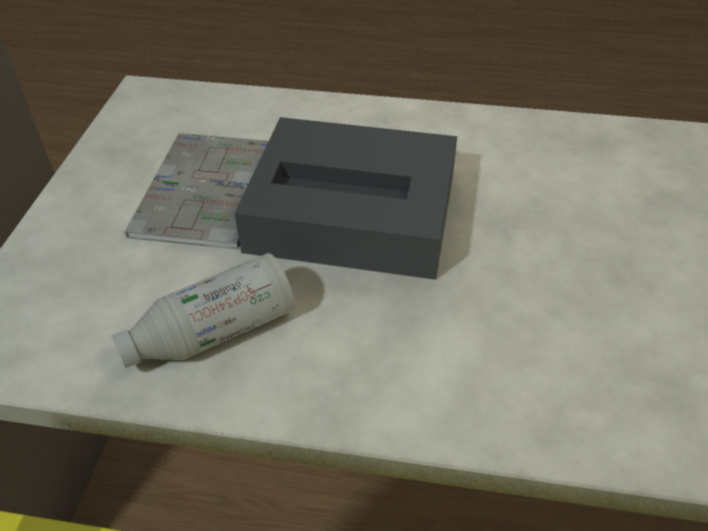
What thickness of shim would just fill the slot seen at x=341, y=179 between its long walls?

~0.035 m

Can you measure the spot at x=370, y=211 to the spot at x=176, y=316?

~0.204 m

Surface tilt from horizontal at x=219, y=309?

~43°

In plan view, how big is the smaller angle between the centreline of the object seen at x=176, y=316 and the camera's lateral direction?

~31°

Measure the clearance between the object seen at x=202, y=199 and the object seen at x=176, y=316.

~0.060 m

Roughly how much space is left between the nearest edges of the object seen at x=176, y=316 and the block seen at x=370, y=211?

~0.035 m

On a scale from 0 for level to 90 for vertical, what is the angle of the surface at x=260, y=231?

~90°

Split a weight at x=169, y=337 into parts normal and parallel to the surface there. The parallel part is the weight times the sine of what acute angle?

~59°

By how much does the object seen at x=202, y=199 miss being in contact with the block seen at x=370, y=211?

~0.005 m

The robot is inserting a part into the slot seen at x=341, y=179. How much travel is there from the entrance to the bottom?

~0.019 m

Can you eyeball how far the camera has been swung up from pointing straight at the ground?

~44°

